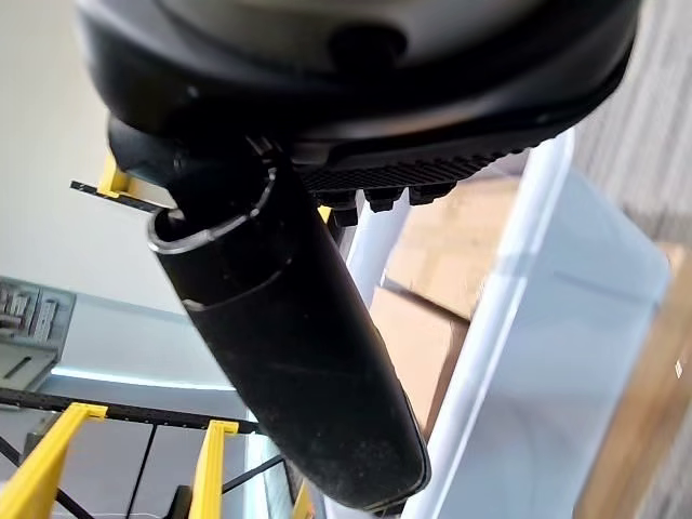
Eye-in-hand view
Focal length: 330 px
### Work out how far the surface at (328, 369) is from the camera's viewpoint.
Its depth is about 2.6 inches.

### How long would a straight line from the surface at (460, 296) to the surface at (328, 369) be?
About 16.8 inches.

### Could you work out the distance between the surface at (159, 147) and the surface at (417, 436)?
Straight line: 3.6 inches.

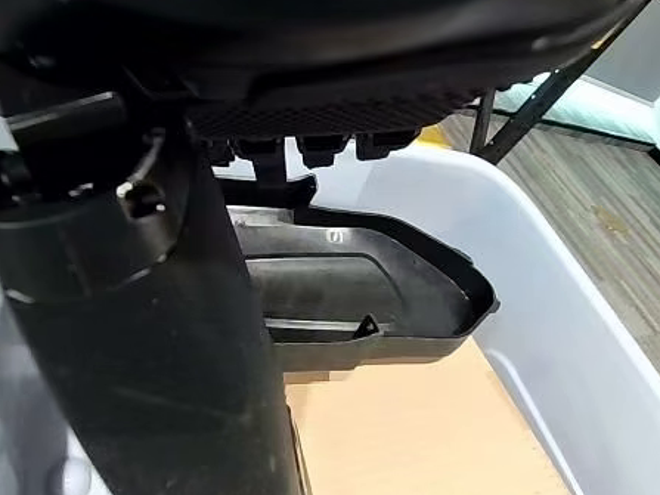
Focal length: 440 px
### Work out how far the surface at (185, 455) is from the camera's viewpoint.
Its depth is about 3.2 inches.

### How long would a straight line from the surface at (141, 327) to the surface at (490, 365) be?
About 13.2 inches.

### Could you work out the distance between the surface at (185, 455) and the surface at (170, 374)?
Straight line: 0.8 inches.

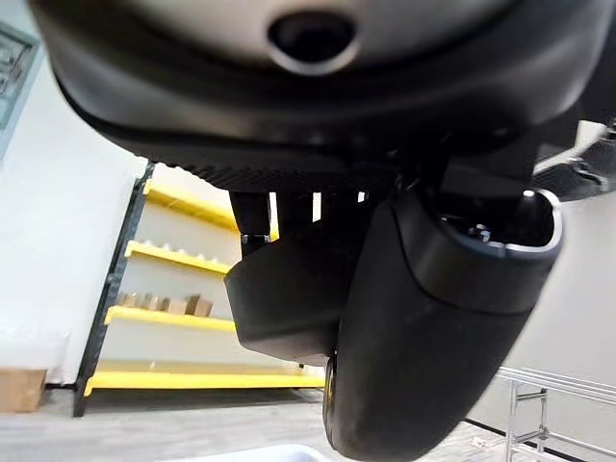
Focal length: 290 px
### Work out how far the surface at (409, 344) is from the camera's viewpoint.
Its depth is about 2.7 inches.

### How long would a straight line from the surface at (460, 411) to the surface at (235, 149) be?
About 3.4 inches.

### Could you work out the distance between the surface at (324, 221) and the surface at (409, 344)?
Straight line: 2.0 inches.

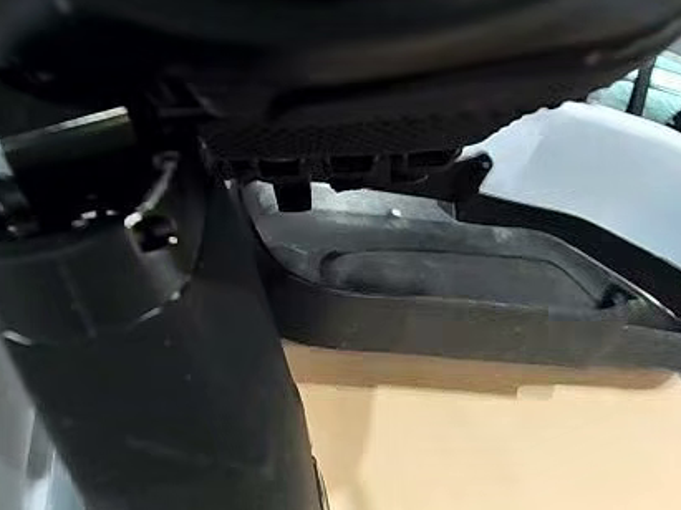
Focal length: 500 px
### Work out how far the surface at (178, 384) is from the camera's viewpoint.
Its depth is about 2.5 inches.

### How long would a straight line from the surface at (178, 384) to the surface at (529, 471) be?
About 8.2 inches.

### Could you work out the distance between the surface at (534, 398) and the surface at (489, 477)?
Straight line: 2.1 inches.

